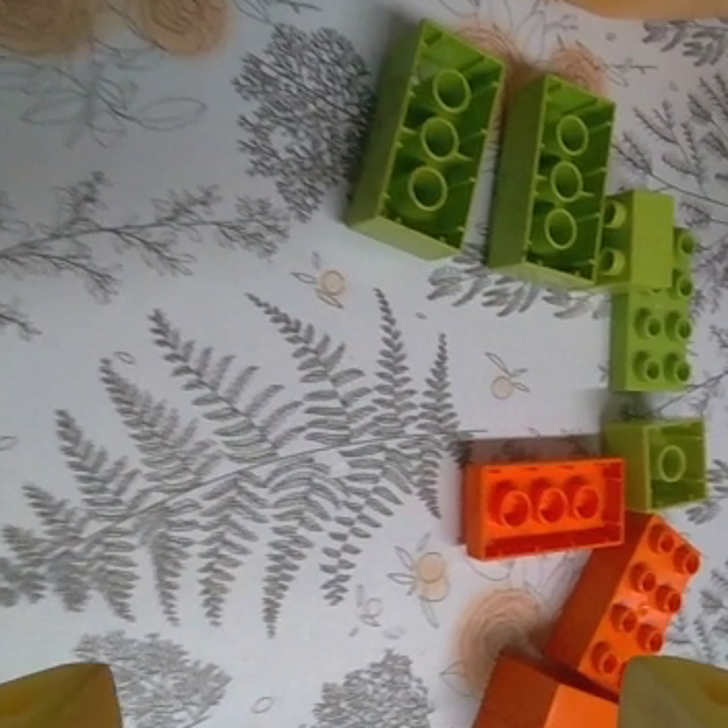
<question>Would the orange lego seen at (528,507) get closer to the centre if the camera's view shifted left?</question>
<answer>no</answer>
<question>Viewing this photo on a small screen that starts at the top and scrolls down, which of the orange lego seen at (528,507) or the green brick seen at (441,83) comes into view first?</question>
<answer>the green brick</answer>
